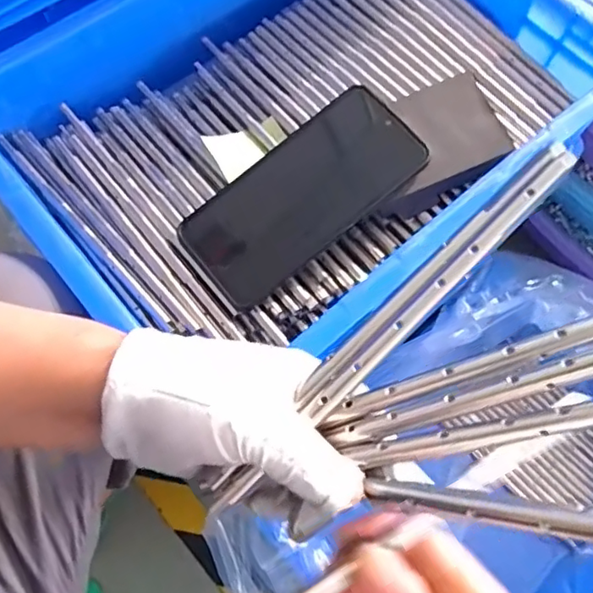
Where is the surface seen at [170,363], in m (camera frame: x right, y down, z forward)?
(-0.052, 0.028, 0.235)

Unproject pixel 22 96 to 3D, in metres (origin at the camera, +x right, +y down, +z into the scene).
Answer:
(-0.204, -0.149, 0.417)

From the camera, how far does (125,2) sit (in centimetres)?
41.3

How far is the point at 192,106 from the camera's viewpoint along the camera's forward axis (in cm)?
44.5

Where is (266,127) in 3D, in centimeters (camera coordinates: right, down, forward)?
(-2.3, -12.9, 43.3)

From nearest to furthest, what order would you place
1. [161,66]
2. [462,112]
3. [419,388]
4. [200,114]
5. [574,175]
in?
1. [419,388]
2. [462,112]
3. [200,114]
4. [161,66]
5. [574,175]

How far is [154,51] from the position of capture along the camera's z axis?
1.538 feet

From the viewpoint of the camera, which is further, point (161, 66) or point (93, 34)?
point (161, 66)

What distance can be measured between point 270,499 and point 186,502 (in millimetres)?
480

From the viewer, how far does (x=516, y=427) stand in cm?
21.1

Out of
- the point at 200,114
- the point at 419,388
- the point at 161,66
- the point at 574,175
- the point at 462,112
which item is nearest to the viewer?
the point at 419,388

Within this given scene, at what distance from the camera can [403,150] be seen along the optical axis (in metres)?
0.370

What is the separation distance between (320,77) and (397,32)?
8.3cm

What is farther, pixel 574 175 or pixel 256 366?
pixel 574 175

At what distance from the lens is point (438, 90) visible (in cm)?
39.7

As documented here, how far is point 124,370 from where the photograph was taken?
226mm

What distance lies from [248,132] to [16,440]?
0.892 ft

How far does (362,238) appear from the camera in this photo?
15.83 inches

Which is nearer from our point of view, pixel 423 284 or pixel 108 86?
pixel 423 284

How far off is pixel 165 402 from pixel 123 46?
339mm

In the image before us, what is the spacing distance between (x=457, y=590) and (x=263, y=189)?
256mm

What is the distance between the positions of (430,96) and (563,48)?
0.133m

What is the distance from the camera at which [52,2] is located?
41.7cm
